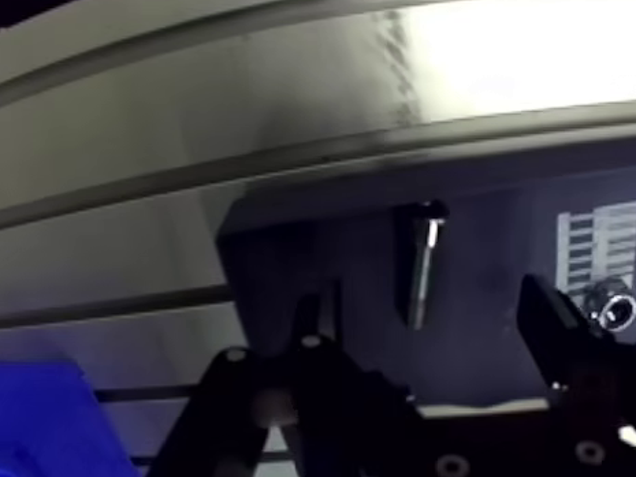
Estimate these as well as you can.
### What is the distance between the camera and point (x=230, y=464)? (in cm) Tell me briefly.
9.8 centimetres or so.

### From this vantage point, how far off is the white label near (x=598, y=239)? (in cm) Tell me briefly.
Roughly 18.2 centimetres.

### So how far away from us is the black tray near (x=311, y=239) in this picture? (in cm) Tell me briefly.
Approximately 18.9 centimetres.

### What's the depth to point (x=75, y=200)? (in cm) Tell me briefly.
19.7 centimetres from the camera.

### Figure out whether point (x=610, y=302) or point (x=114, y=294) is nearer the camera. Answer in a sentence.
The closer one is point (x=610, y=302).

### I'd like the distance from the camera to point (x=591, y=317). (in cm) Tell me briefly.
Roughly 19.0 centimetres from the viewpoint.

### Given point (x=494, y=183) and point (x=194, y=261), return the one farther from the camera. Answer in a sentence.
Point (x=194, y=261), it's more distant.

